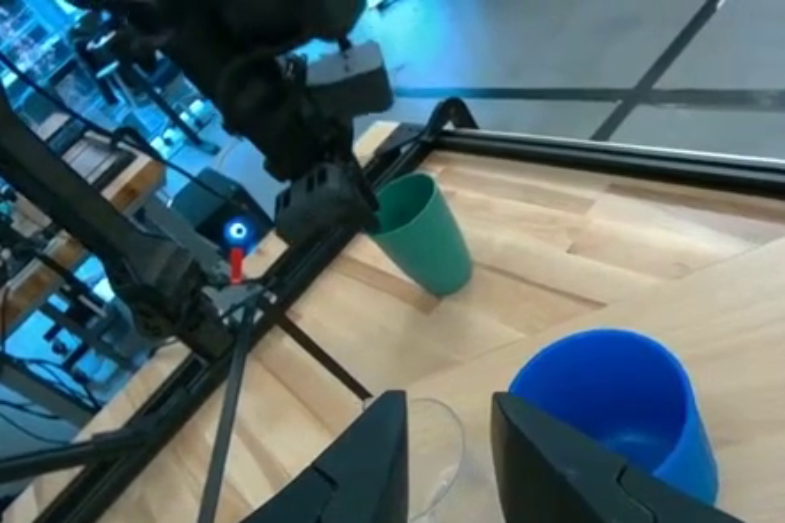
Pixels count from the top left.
distance left right from fingers to the blue mug?
Options: 90 millimetres to the right | 90 millimetres to the left
90 millimetres to the right
Estimate the distance from the fingertips to the dark green cup.
Options: 600 millimetres | 404 millimetres
404 millimetres
what depth is the blue mug at
Options: 177 millimetres | 487 millimetres | 294 millimetres
294 millimetres
